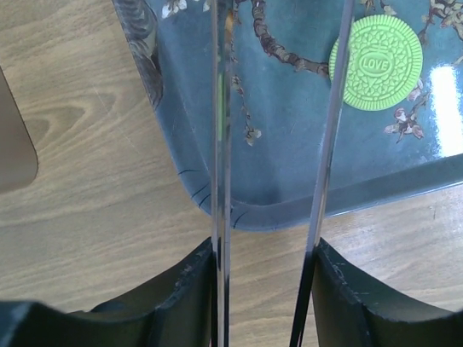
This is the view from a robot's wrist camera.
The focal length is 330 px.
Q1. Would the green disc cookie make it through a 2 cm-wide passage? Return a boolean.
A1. false

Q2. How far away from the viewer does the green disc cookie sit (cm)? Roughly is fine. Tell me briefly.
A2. Roughly 16 cm.

